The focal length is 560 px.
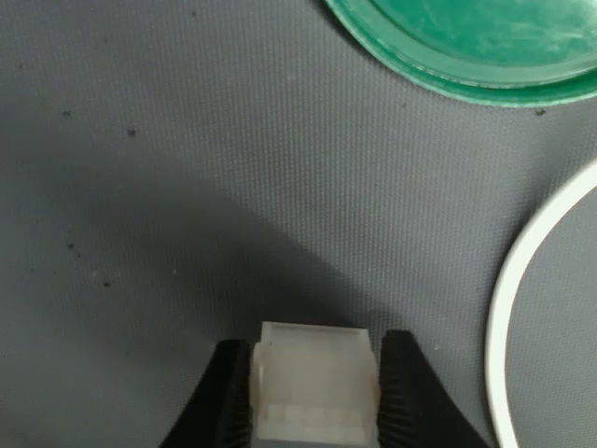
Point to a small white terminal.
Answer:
[316,382]

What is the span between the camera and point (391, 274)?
125 millimetres

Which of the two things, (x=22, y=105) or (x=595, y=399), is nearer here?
(x=22, y=105)

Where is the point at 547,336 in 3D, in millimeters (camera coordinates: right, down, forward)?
(57, 26, 131)

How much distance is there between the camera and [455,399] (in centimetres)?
14.0

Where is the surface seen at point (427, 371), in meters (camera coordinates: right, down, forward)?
(0.023, 0.026, 0.102)

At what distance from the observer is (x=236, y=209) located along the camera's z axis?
12.0 cm

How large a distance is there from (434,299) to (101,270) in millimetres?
75

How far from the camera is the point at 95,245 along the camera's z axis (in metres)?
0.12

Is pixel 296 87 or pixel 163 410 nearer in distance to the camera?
pixel 296 87

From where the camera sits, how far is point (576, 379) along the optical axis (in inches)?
5.35

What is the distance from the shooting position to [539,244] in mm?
121

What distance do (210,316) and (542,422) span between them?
8.6 centimetres

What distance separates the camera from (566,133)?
0.365 feet

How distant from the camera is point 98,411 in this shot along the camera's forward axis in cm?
14.4

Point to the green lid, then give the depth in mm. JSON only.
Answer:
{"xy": [475, 41], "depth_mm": 101}

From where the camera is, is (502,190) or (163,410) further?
(163,410)

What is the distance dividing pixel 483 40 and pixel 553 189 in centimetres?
3.5

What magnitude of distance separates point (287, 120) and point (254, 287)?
39 mm
